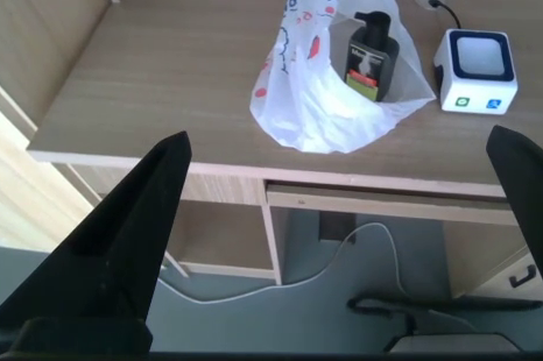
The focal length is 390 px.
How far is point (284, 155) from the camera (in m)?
0.524
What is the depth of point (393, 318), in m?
1.080
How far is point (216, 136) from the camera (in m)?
0.540
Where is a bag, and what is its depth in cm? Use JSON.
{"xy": [316, 115], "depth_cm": 47.2}
